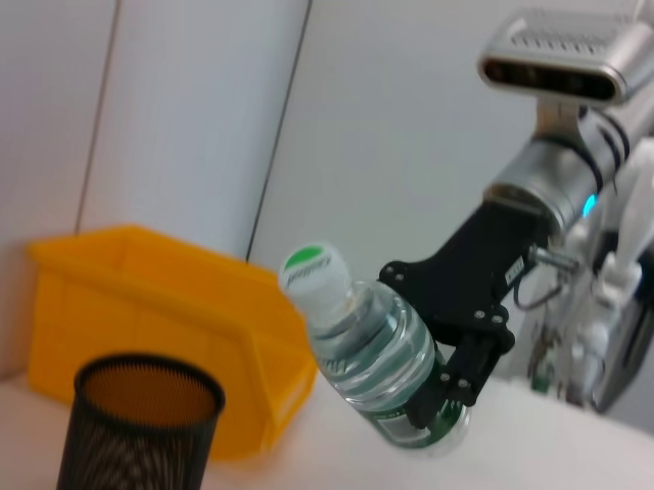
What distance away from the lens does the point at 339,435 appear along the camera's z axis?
566mm

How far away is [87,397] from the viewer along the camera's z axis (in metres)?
0.318

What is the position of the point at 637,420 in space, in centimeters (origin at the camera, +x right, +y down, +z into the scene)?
(97.4, 53.1, 193.1)

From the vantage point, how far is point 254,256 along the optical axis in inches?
36.67

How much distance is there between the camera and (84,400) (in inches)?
12.52

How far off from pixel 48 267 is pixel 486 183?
1.799 feet

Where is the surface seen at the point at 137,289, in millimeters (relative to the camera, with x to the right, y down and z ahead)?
(-132, 30, 451)

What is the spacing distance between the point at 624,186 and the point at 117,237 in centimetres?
171.4

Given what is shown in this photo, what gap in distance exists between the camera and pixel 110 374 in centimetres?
36.8

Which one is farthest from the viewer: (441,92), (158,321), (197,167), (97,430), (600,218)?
(600,218)

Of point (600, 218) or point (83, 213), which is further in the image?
point (600, 218)

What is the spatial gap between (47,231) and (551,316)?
2.122 metres

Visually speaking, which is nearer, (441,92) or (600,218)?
(441,92)

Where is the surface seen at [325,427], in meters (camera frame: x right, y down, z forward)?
(0.005, 0.165, 0.573)

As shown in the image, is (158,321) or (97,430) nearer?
(97,430)

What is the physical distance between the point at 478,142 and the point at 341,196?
0.649 feet

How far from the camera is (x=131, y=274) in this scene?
592 millimetres

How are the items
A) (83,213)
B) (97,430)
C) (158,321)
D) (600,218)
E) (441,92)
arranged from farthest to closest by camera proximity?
(600,218) → (441,92) → (83,213) → (158,321) → (97,430)

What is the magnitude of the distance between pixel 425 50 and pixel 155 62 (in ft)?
1.259

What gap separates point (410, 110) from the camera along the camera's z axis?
2.705 feet

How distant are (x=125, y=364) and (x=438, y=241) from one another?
1.797 feet

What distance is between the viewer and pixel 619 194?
1.911 metres

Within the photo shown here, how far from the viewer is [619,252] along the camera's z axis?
1757 mm
